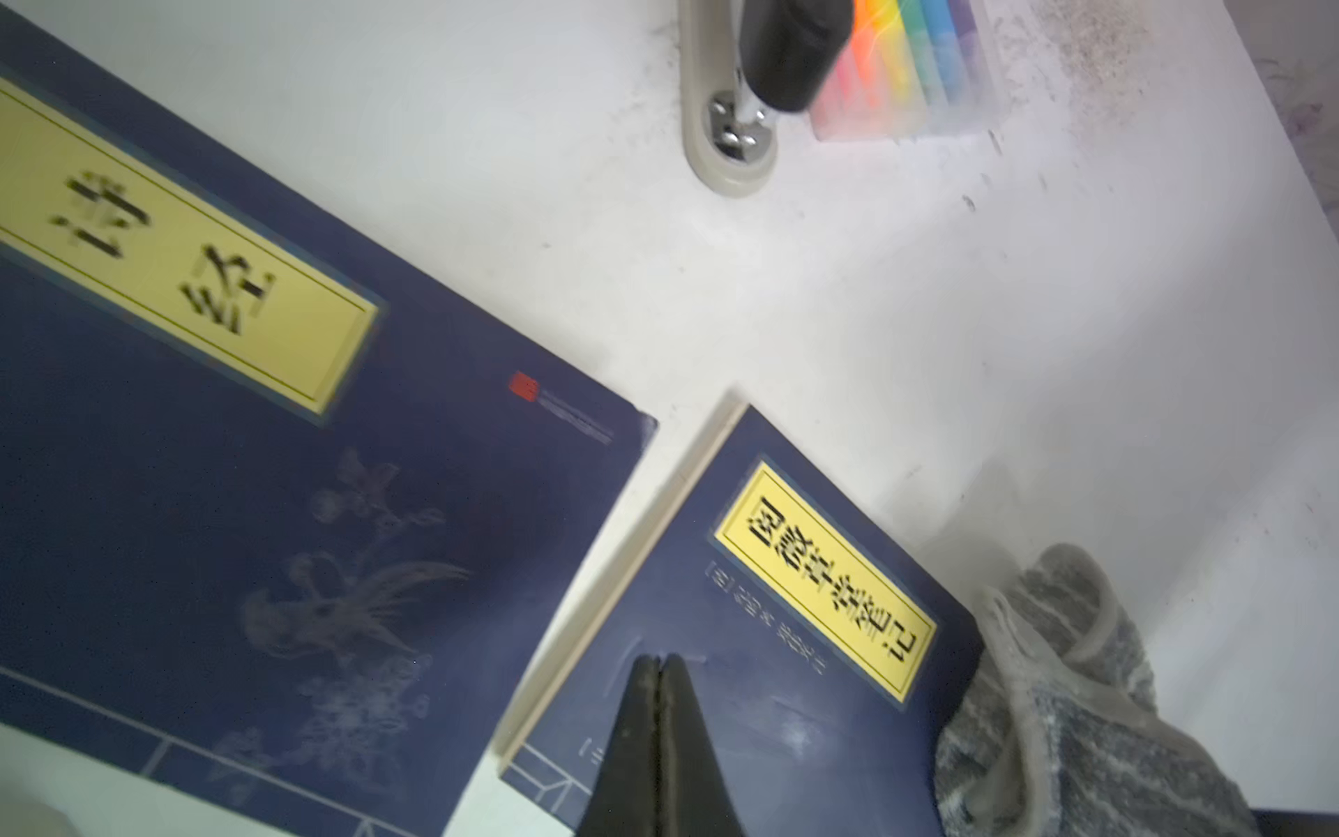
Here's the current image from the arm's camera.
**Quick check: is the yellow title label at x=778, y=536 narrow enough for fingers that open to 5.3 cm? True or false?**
true

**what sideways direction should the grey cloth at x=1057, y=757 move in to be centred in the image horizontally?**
left

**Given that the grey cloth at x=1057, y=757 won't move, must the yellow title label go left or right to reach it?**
right

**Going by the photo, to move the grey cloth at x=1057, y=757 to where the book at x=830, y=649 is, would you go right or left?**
left

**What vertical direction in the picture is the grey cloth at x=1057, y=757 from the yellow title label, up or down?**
down

